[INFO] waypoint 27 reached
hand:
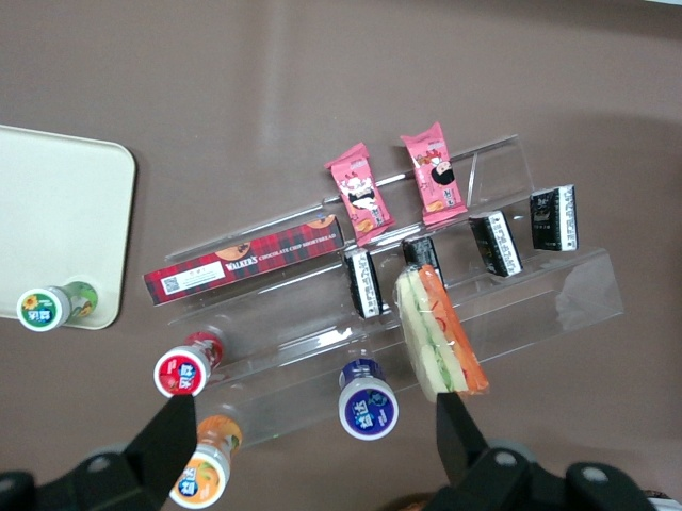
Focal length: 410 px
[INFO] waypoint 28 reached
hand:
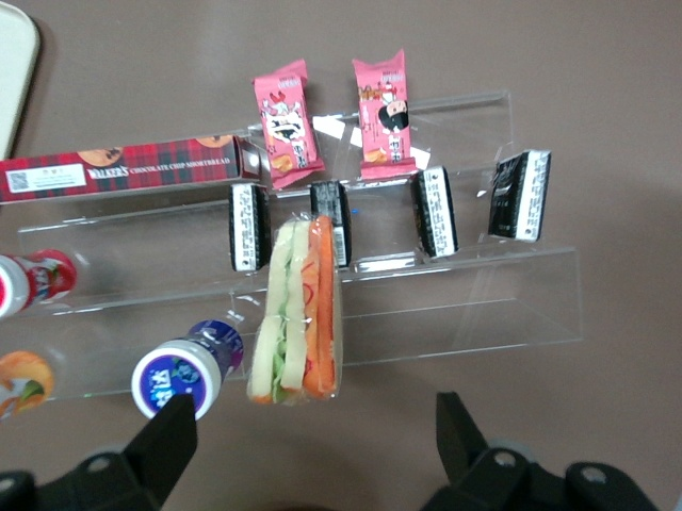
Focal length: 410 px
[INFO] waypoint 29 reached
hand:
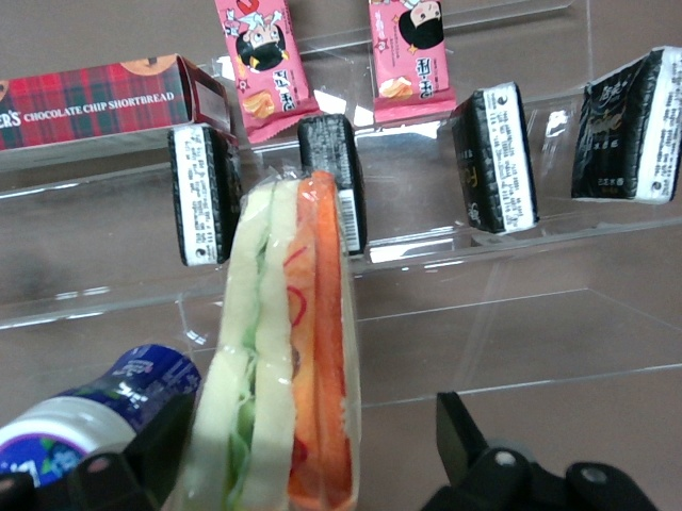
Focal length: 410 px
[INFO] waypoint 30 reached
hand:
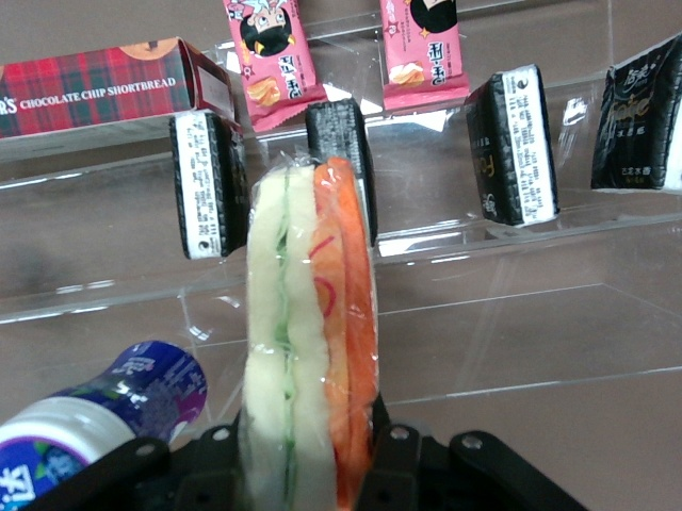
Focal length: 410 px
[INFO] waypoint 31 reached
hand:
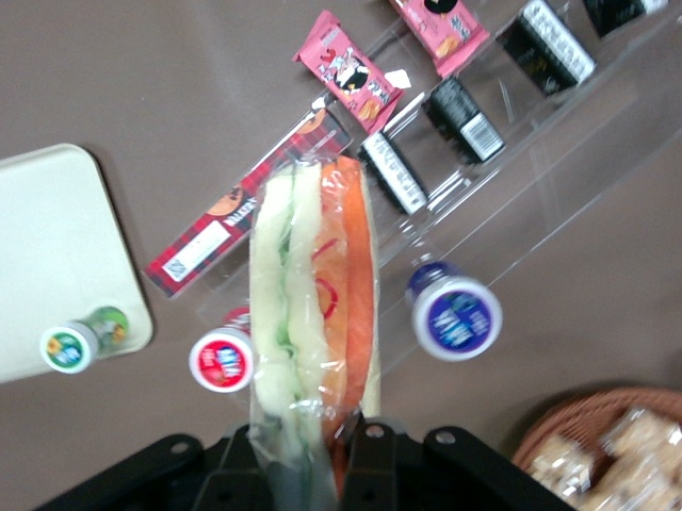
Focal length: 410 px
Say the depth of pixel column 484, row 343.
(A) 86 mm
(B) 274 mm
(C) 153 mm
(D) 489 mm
B

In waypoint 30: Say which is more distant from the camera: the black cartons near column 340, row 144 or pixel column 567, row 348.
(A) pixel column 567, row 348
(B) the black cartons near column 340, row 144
A

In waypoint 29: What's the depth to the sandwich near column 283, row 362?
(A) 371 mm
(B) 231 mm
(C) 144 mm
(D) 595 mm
C

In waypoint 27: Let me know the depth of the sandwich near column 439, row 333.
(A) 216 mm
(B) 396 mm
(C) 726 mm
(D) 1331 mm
B

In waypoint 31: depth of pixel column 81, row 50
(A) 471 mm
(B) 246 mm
A

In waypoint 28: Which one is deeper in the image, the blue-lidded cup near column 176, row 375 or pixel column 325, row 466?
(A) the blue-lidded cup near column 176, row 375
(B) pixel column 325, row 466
B

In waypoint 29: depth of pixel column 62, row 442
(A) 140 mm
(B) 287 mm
A

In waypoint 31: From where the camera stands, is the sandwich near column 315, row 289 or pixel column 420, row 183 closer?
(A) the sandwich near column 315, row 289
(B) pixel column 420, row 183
A

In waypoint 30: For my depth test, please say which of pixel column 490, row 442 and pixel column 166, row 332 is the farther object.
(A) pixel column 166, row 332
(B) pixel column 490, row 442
A

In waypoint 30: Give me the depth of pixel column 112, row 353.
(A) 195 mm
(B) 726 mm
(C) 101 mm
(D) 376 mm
D

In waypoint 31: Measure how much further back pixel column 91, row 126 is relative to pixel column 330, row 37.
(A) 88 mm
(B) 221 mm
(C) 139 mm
A

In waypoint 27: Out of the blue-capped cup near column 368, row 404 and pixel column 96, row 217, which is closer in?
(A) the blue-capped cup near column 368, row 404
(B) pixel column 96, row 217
A

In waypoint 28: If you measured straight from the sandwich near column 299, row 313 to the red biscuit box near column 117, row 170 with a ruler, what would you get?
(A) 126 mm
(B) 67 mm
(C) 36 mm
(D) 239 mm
D

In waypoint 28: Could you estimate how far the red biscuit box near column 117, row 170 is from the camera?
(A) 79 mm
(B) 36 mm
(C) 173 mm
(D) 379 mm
D

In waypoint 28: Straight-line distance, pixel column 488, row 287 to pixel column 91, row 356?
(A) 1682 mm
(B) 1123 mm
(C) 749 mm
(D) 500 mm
D

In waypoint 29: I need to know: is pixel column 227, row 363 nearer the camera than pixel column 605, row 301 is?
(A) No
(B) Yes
B

